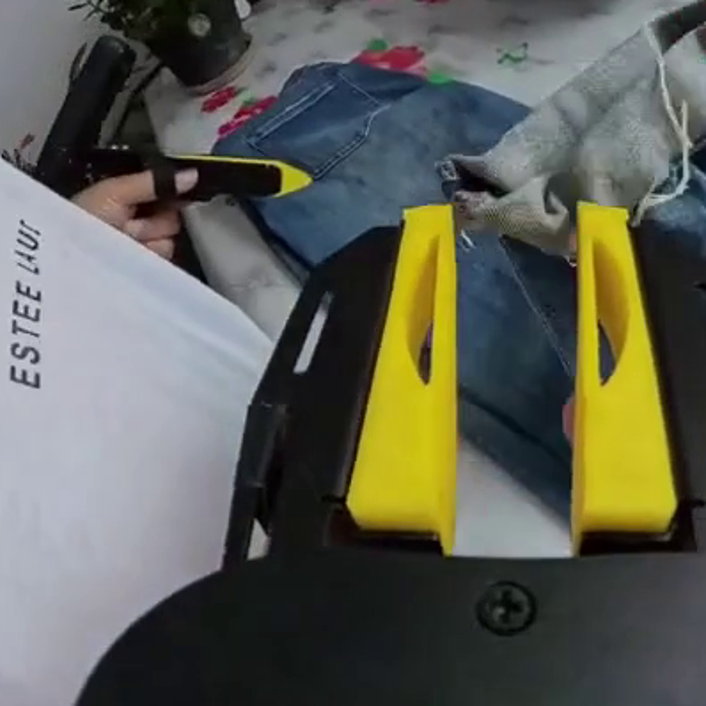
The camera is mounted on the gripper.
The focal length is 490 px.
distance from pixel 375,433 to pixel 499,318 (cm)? About 35.6 centimeters
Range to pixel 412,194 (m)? About 0.523 meters
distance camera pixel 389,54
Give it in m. About 0.716 meters
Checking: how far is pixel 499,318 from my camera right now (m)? About 0.409 meters
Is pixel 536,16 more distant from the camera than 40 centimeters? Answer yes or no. Yes
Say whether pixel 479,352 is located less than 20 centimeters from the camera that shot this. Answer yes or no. No
